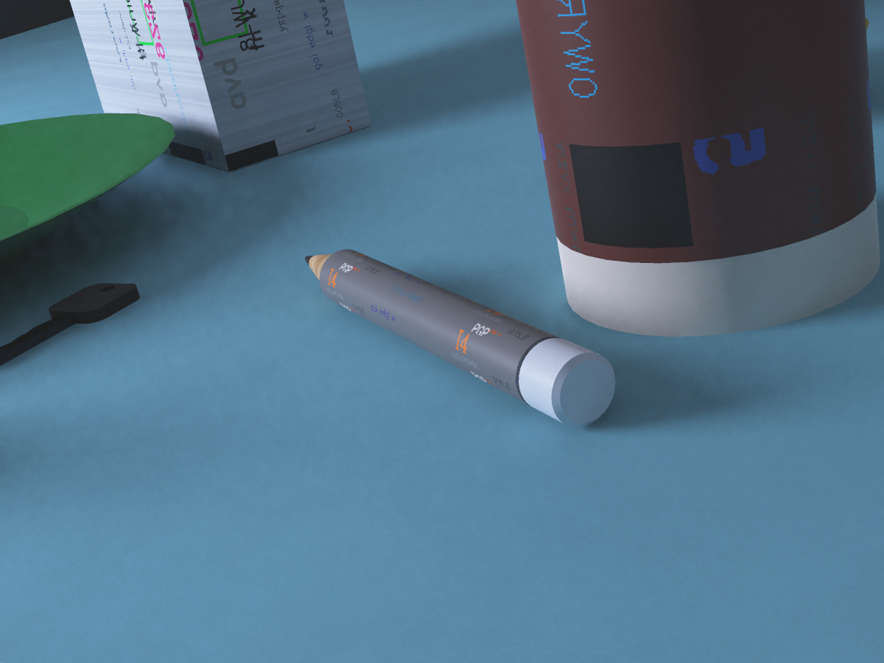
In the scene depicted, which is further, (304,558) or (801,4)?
(801,4)

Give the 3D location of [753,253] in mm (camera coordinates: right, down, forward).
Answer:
(56, -14, 215)

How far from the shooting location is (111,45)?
501mm

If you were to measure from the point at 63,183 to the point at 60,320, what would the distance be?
147mm

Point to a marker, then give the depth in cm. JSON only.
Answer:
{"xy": [472, 337], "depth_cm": 21.6}

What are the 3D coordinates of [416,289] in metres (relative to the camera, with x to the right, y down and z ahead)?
(-0.005, -0.008, 0.240)

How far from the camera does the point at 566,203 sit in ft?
0.761

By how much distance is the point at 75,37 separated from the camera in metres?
1.122

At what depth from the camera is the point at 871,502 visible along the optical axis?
0.162 meters

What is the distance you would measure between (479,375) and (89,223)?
23.3 centimetres

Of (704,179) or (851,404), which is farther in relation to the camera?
(704,179)

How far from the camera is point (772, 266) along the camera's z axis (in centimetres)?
21.7

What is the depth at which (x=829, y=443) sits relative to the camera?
179mm

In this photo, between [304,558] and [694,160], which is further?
[694,160]

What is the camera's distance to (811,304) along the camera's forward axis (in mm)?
221

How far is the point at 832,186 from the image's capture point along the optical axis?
216 millimetres

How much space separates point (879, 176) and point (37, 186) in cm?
30.1

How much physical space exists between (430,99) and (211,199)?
124 millimetres
